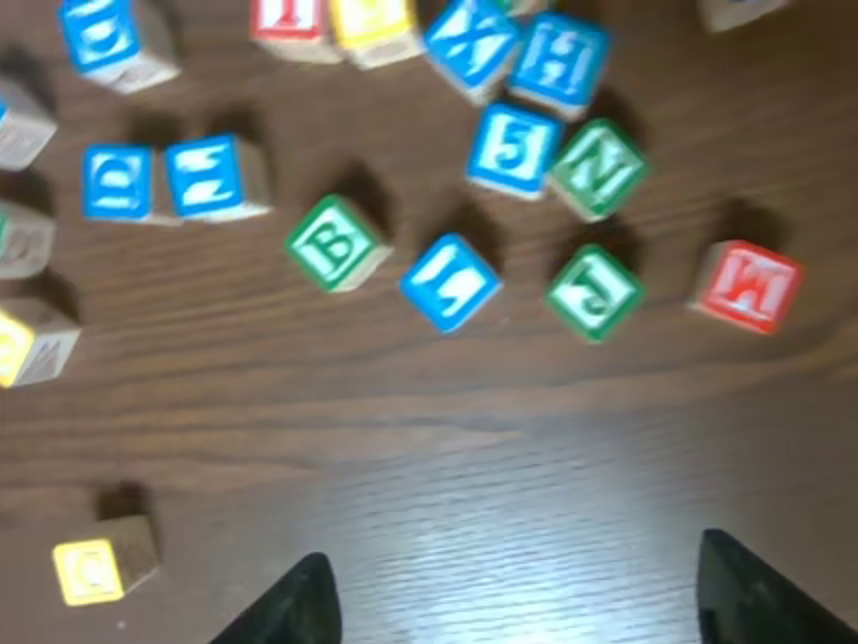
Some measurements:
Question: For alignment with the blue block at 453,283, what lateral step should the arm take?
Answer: 2.0 centimetres left

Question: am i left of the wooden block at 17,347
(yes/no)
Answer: no

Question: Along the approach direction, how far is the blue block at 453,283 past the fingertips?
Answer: 18.7 centimetres

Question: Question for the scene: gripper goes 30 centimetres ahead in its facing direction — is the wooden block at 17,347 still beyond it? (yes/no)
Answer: no

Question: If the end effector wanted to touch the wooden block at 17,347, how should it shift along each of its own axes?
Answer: 22.1 centimetres left, 4.7 centimetres down, 19.5 centimetres forward

